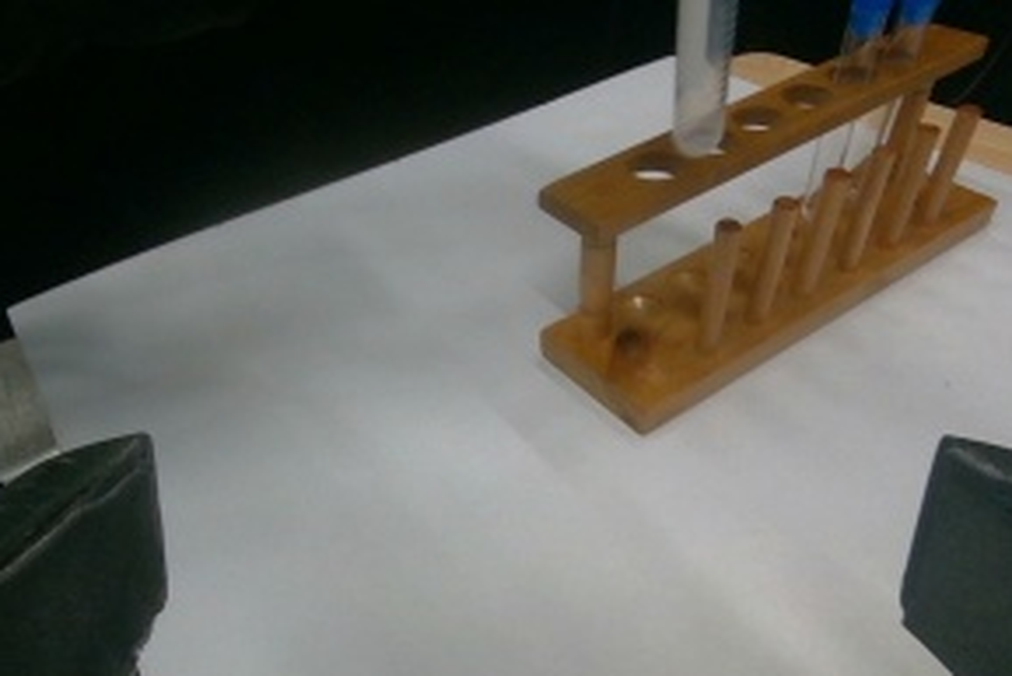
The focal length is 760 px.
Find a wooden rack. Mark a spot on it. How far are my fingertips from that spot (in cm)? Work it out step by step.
Where the fingertips would meet: at (514, 463), depth ≈ 11.2 cm
Wooden rack: at (663, 338), depth ≈ 32.8 cm
Ahead = object depth − fingertip depth = 32.8 − 11.2 = 21.6 cm
Right of the fingertips ≈ 8.2 cm
Down from the fingertips ≈ -4.1 cm
Straight-line distance = √(ahead² + right² + down²) = √(21.6² + 8.2² + (-4.1)²) = 23.5 cm
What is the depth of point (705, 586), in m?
0.26
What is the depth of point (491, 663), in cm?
24.7
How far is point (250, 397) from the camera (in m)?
0.35
